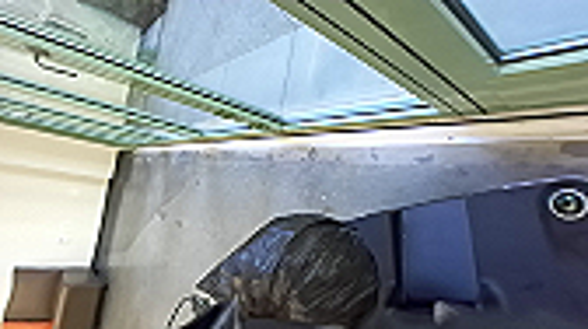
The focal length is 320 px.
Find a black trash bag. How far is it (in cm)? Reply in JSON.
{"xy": [299, 274], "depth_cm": 59.6}
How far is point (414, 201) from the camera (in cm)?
104.5
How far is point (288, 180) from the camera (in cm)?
159.4
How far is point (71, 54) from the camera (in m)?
1.064
